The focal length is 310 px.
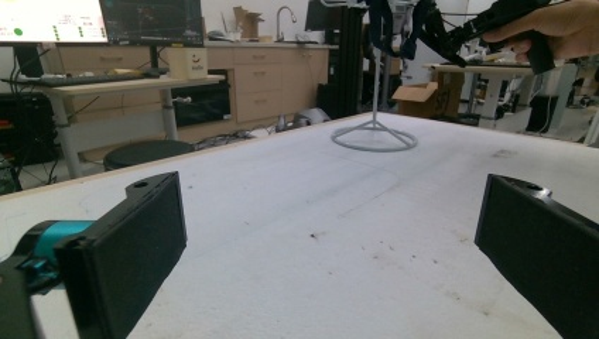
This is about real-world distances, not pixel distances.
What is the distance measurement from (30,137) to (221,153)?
7.688ft

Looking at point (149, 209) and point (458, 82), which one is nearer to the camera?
point (149, 209)

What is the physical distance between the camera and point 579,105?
3393 millimetres

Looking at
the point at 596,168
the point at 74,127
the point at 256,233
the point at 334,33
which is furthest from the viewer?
the point at 334,33

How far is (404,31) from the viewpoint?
426 mm

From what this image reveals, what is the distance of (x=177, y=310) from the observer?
0.172 meters

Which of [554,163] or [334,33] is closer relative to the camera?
[554,163]

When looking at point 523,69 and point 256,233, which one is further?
point 523,69

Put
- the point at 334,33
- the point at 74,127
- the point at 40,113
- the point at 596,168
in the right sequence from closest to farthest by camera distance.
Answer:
the point at 596,168, the point at 74,127, the point at 40,113, the point at 334,33

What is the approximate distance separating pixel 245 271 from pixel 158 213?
0.137 metres

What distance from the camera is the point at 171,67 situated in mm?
1567

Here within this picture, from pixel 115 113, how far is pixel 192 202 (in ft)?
7.052

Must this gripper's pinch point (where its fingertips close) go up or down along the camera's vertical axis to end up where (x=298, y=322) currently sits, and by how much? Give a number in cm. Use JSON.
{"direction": "down", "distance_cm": 7.5}

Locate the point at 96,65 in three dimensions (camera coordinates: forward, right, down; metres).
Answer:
(2.096, -1.399, -0.715)

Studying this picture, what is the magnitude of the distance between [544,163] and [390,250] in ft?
1.054

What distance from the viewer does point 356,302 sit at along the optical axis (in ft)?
0.585

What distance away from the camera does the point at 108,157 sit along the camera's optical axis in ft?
3.556

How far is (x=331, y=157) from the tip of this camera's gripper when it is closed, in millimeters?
310

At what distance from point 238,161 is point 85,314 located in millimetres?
350

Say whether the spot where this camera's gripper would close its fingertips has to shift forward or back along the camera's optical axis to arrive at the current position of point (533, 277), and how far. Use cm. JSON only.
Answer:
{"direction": "back", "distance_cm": 3.8}

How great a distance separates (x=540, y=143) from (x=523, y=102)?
2.499 m

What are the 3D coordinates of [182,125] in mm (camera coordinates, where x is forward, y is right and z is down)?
(2656, -1013, -385)

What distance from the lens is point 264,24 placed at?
3101 millimetres

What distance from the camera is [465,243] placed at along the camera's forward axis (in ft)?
0.764

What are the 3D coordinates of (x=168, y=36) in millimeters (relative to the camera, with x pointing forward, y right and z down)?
(1734, -745, -759)

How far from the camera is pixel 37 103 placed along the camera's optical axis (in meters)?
1.993

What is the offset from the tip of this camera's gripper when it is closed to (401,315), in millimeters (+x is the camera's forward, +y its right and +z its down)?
(56, 47, 74)
